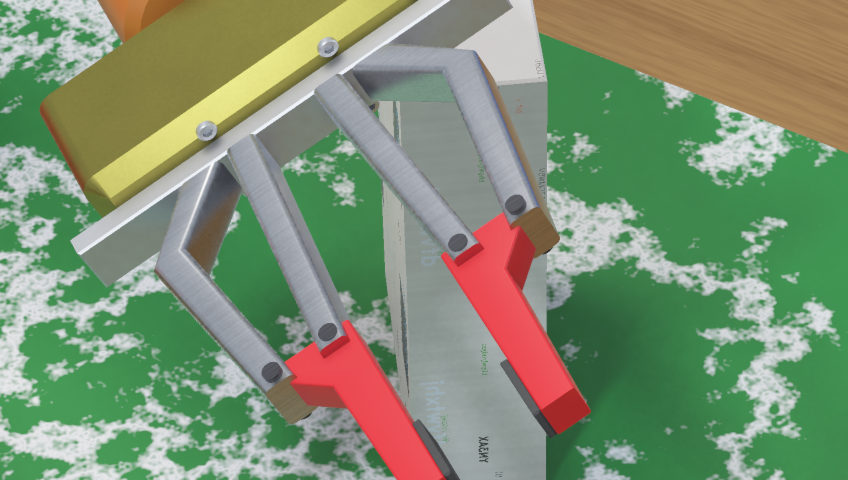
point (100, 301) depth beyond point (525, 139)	163 millimetres
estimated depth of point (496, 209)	975 millimetres
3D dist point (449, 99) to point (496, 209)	156 millimetres
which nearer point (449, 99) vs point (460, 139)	Point (449, 99)
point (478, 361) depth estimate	1018 millimetres
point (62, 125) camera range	842 millimetres
